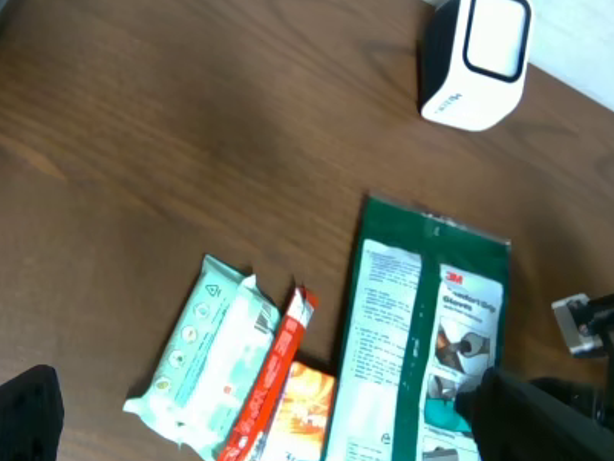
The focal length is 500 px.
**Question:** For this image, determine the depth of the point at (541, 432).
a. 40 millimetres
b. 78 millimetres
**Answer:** b.

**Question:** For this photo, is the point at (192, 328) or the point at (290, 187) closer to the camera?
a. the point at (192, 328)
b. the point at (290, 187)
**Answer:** a.

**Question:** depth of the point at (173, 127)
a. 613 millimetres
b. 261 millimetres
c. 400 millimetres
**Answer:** c.

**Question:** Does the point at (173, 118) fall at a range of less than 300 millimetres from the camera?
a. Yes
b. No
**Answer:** b.

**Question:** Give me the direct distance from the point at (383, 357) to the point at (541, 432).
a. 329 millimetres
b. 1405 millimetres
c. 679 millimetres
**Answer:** a.

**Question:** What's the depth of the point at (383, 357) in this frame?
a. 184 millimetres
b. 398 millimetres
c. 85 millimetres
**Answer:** b.

